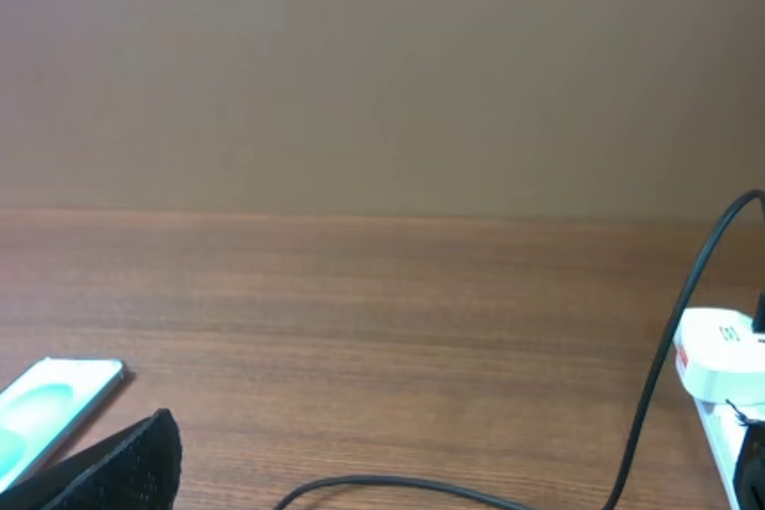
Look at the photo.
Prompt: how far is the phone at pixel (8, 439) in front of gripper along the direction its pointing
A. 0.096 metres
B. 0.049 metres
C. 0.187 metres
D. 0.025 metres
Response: C

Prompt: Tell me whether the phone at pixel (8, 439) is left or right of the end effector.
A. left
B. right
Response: A

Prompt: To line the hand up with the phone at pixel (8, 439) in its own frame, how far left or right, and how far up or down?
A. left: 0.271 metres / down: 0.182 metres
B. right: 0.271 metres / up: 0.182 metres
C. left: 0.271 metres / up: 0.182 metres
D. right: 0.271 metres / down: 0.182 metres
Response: A

